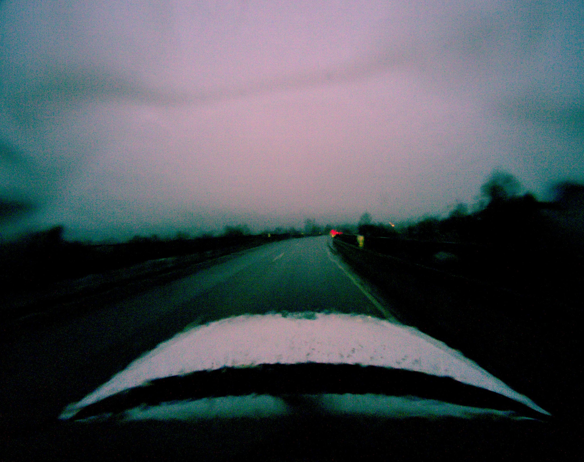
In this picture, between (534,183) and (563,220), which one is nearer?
(563,220)

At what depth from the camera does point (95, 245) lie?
7638mm

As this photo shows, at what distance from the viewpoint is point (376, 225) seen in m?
10.3

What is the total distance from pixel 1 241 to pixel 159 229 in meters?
4.43

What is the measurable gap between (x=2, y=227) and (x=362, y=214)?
458 inches

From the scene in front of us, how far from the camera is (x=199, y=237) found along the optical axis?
49.1ft

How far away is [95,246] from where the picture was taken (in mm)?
7702

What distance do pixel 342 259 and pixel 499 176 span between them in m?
20.0

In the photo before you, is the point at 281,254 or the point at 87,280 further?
the point at 281,254

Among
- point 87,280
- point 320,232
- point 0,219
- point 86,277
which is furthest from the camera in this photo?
point 320,232

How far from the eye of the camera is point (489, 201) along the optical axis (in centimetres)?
2127

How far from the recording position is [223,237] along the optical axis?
19.0 m

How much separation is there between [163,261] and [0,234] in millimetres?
4633

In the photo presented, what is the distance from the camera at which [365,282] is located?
10.4 meters

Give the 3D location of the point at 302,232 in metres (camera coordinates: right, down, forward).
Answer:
(1.55, 0.69, 56.44)

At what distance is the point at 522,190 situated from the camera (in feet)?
67.9

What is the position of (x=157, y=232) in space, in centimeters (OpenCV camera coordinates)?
(-605, 14, 954)

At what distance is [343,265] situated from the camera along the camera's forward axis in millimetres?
9677

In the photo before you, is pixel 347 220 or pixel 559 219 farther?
pixel 347 220

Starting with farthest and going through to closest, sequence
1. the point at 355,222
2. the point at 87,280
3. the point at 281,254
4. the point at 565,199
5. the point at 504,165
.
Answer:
the point at 504,165 > the point at 281,254 > the point at 355,222 > the point at 87,280 > the point at 565,199

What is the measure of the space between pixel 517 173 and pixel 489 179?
1964 millimetres

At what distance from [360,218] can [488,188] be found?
20.0 metres

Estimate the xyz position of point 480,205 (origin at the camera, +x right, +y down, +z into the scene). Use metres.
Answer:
(18.07, -2.31, 21.45)
